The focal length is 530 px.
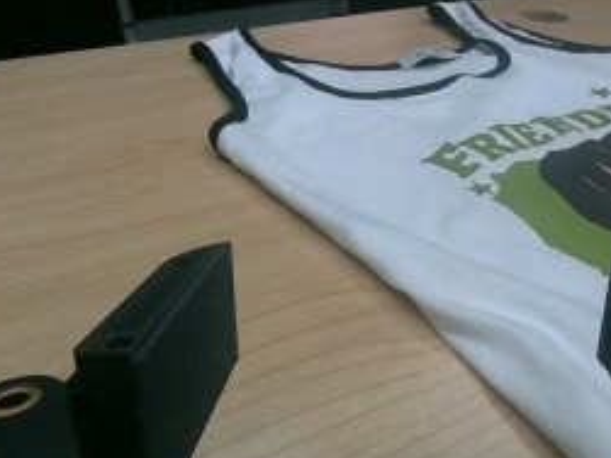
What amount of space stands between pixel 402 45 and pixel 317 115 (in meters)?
0.168

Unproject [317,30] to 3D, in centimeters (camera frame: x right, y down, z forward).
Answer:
(1.2, -17.7, 47.5)

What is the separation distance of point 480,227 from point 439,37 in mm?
294

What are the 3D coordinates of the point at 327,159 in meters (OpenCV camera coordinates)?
(0.012, -0.035, 0.267)

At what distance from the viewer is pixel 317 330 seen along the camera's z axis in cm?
17.6

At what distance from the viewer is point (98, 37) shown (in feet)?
5.805

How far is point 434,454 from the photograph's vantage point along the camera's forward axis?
0.137 metres

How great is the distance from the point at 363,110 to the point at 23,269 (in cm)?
19.3

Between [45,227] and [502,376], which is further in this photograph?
[45,227]

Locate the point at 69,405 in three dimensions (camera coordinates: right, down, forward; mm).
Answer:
(-27, 20, 64)

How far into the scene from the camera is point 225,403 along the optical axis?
6.11 inches

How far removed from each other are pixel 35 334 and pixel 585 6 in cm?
59.6

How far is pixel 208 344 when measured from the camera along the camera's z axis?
87 millimetres

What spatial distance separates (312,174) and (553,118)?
0.153 m

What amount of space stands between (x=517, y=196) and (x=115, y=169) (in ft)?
0.637

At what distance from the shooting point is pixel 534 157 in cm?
25.8

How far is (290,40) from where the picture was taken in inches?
17.82

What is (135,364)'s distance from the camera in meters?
0.065

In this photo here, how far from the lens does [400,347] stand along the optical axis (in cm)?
16.8

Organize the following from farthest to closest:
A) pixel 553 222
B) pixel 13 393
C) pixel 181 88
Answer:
pixel 181 88
pixel 553 222
pixel 13 393

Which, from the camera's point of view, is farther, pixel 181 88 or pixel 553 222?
pixel 181 88

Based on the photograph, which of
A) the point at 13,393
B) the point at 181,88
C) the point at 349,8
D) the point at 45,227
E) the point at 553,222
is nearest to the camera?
the point at 13,393

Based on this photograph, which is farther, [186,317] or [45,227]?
[45,227]
